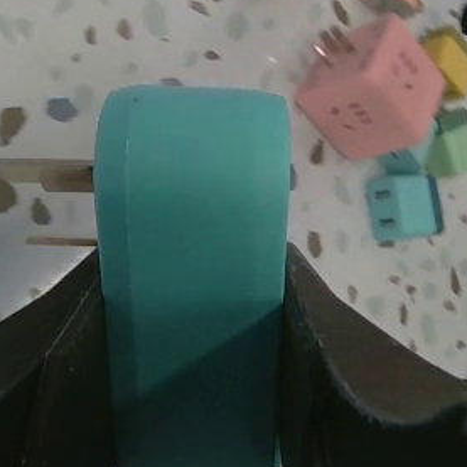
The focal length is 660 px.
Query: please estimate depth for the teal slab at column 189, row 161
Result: 10.5 cm.
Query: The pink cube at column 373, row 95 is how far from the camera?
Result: 37.2 cm.
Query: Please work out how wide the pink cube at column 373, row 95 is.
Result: 8.0 cm.
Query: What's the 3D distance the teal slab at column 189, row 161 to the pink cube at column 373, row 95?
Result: 28.1 cm.
